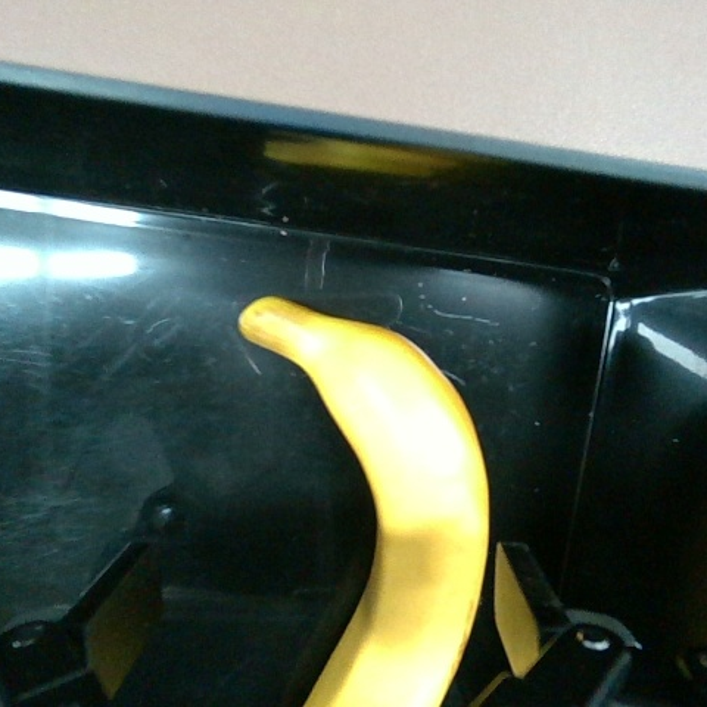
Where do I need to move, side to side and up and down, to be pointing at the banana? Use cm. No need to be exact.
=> right 2; up 4
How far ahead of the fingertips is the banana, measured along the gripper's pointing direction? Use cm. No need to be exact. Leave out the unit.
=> 1
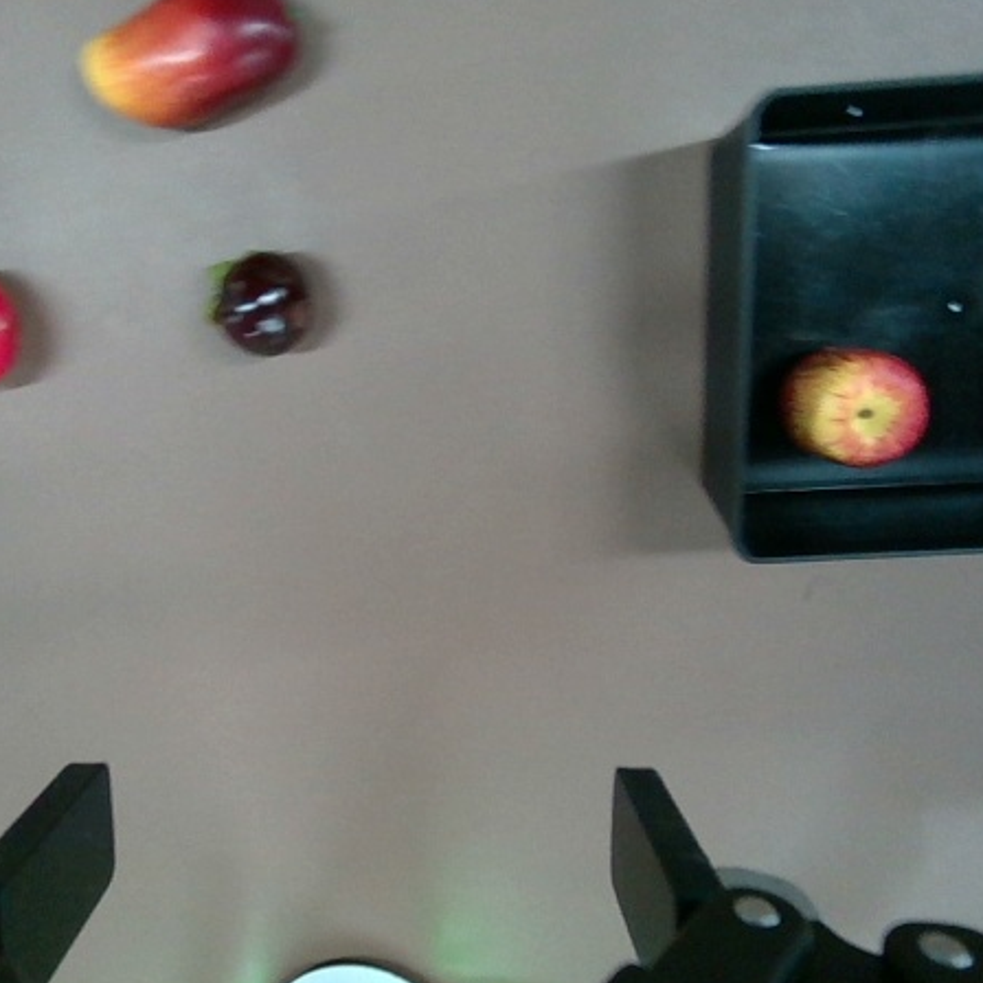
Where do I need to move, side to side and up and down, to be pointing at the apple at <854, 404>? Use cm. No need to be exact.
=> right 26; up 8
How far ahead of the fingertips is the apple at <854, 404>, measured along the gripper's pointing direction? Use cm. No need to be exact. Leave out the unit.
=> 32
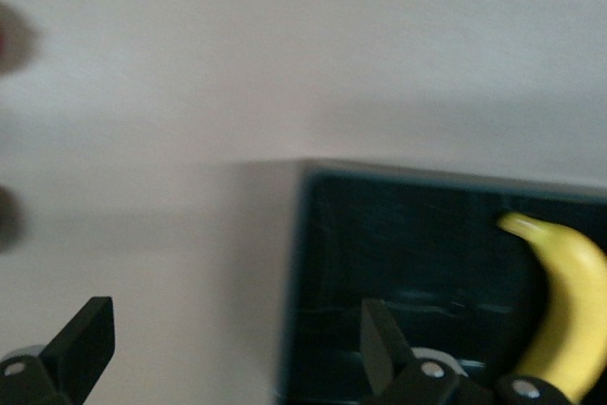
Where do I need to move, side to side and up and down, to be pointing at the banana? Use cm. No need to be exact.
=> right 25; down 10
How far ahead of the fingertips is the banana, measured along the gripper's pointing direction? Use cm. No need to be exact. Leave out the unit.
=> 16
